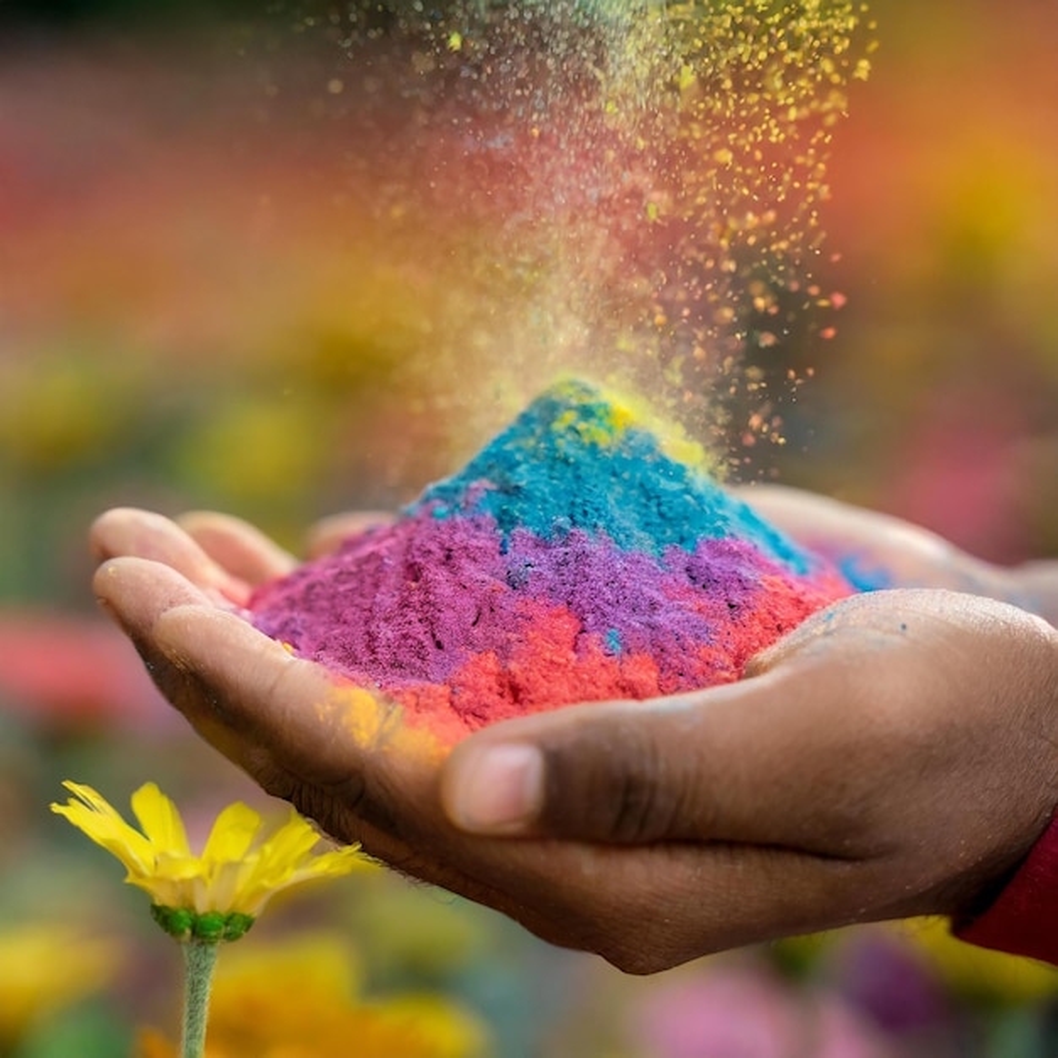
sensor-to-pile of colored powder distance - 36.7cm
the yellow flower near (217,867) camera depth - 32.5cm
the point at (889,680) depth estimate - 32.1cm
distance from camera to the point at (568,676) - 34.2cm
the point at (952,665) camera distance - 33.3cm
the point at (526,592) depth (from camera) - 36.4cm
